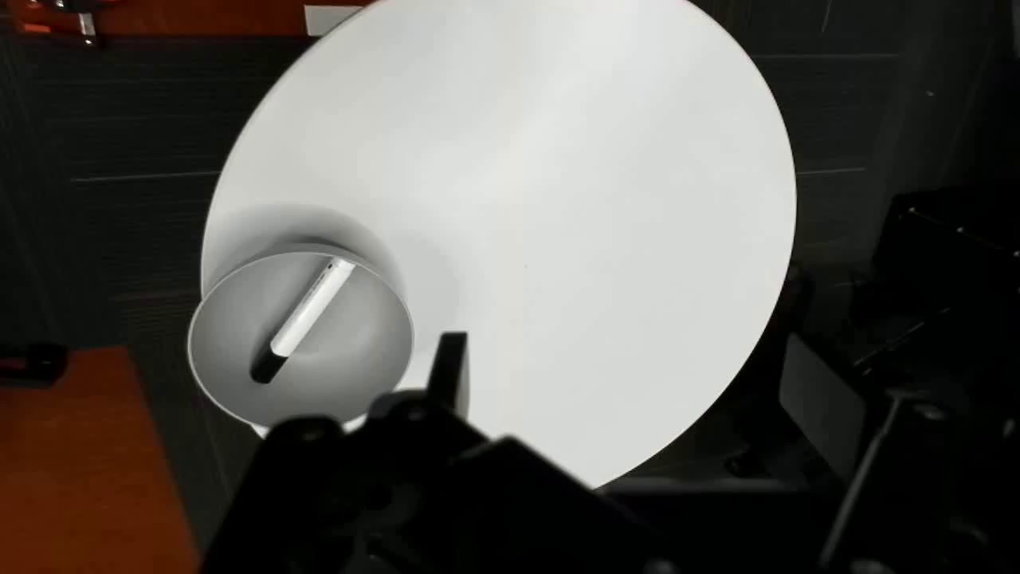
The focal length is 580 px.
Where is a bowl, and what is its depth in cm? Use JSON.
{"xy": [358, 343], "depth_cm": 54.2}
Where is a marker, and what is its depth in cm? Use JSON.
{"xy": [311, 309], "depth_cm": 49.0}
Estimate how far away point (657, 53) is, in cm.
50.4
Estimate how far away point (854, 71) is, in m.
1.381
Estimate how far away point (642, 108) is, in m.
0.525
